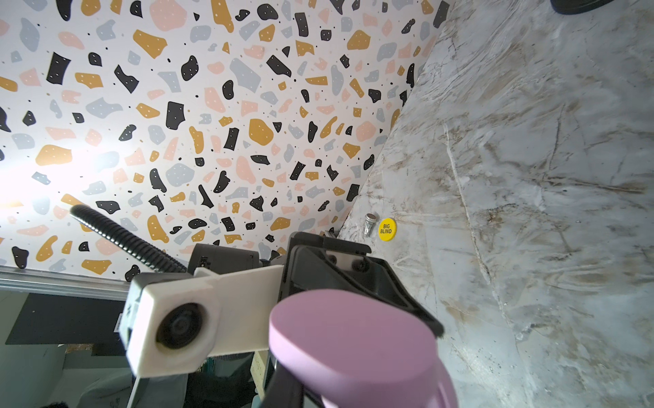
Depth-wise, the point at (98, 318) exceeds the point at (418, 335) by 58.2 centimeters.
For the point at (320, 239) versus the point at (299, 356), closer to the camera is the point at (299, 356).
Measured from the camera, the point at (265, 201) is 65.1 centimeters away.
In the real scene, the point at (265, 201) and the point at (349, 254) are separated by 53.2 centimeters, point to point.
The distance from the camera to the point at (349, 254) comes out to 15.1 centimeters.
